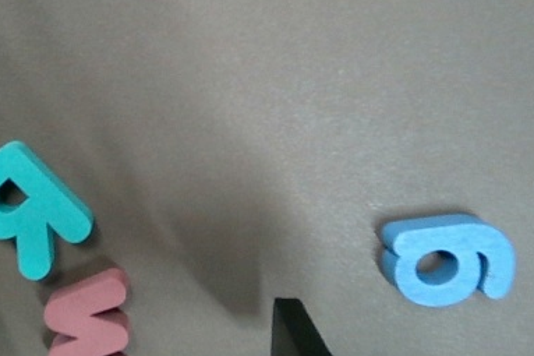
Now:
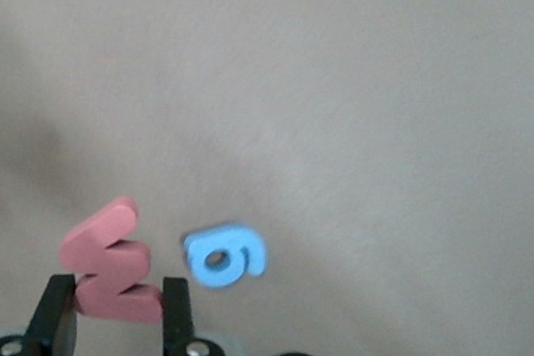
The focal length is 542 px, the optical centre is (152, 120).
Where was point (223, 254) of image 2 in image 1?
[446, 259]
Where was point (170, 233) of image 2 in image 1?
[364, 215]
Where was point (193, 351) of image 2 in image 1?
on the gripper
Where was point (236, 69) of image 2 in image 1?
out of view
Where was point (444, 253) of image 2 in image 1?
out of view
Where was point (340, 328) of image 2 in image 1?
out of view
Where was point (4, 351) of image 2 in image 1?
on the gripper
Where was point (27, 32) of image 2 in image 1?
out of view
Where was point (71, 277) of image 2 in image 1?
on the gripper
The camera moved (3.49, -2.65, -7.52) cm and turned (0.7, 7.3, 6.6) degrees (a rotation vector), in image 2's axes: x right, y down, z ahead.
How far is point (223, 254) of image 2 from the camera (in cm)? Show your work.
Match in image 1: (446, 259)
Lens distortion: small
Without the rotation = (446, 259) rotated by (-0.7, -7.3, -6.6) degrees = (376, 229)
Shift in x = 376 - 223 = 153 px
Pixels from centre = 376 - 152 = 224 px
Depth = (focal length · move right - pixels from centre · move ahead) / shift = (542 · 3.49 - 224 · (-7.52)) / 153 = (1891.58 - (-1684.48)) / 153 = 3576.06 / 153 = 23.4 cm
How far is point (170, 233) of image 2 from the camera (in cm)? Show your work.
Match in image 1: (364, 215)
Lens distortion: small
Without the rotation = (364, 215) rotated by (-0.7, -7.3, -6.6) degrees = (298, 198)
Shift in x = 298 - 170 = 128 px
Pixels from centre = 298 - 152 = 146 px
Depth = (focal length · move right - pixels from centre · move ahead) / shift = (542 · 3.49 - 146 · (-7.52)) / 128 = (1891.58 - (-1097.92)) / 128 = 2989.5 / 128 = 23.4 cm
